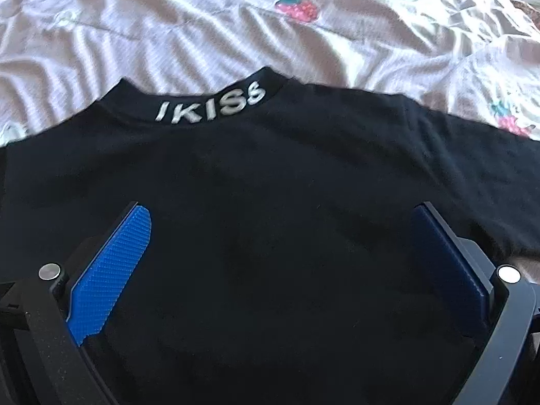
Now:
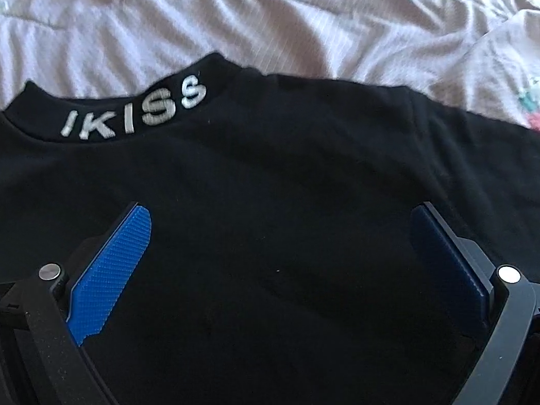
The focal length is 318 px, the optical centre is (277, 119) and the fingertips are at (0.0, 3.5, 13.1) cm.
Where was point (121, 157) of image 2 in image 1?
[205, 136]
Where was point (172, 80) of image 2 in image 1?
[241, 84]
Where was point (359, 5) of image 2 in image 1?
[369, 34]
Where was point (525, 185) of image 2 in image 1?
[491, 166]
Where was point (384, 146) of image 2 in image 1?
[385, 132]
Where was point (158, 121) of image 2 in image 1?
[233, 112]
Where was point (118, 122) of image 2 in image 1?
[202, 111]
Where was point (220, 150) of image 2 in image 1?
[278, 132]
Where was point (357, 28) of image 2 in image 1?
[368, 51]
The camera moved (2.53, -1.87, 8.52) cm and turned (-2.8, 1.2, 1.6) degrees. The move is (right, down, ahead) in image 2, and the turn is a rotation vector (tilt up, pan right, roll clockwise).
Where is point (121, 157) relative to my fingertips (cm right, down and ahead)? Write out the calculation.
Match in image 1: (205, 136)
Lens distortion: too large to triangulate
Estimated depth ~ 15.6 cm
Right of the camera ~ -8.4 cm
Down from the camera ~ 2.0 cm
Offset = (right, down, depth) - fingertips = (-8.4, 2.0, 15.6) - (0.0, 3.5, 13.1) = (-8.4, -1.5, 2.5) cm
Between the fingers? no
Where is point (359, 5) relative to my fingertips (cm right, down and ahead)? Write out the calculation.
Match in image 1: (369, 34)
Lens distortion: too large to triangulate
Estimated depth ~ 26.7 cm
Right of the camera ~ 7.4 cm
Down from the camera ~ -10.3 cm
Offset = (right, down, depth) - fingertips = (7.4, -10.3, 26.7) - (0.0, 3.5, 13.1) = (7.4, -13.8, 13.6) cm
Between the fingers? no
